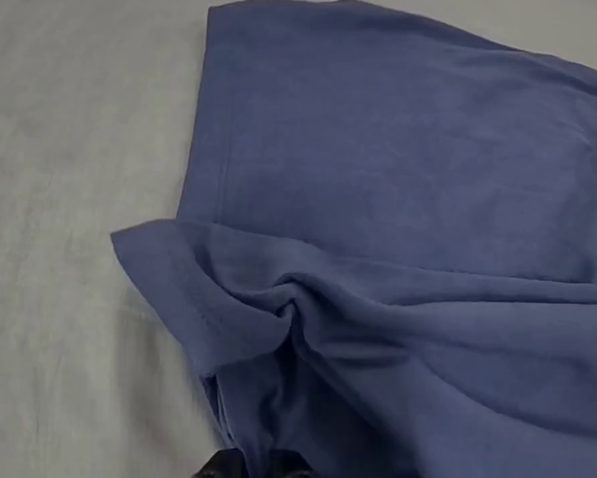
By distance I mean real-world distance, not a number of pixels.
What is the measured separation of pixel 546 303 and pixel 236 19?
257mm

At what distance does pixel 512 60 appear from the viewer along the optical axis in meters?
0.256

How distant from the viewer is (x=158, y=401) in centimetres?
12.0

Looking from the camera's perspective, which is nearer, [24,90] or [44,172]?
[44,172]

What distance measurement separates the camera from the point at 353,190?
6.87 inches

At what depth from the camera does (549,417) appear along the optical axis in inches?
4.77

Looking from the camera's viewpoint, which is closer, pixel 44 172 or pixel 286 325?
pixel 286 325

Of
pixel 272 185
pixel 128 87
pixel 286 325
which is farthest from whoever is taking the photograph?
pixel 128 87

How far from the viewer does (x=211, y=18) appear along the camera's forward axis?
245 millimetres

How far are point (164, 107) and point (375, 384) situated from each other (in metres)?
0.181

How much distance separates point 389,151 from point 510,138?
0.281 feet

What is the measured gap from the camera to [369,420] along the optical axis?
4.65 inches

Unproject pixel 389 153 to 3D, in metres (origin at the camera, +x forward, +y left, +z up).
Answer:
(0.190, -0.046, 0.044)

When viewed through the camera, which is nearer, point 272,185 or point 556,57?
point 272,185

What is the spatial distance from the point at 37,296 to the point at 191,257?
0.248ft

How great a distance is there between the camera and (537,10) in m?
0.380

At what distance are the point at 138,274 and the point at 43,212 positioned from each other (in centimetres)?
7.8

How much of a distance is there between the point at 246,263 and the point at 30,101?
0.678ft

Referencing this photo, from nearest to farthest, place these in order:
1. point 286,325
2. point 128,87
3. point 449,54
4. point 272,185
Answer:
point 286,325 → point 272,185 → point 128,87 → point 449,54

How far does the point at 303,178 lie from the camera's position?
0.579 ft

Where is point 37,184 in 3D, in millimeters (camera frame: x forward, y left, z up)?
(171, 137, 33)

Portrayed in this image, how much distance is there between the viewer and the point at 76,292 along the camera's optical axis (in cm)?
14.0

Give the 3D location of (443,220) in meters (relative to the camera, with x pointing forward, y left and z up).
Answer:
(0.169, -0.067, 0.009)
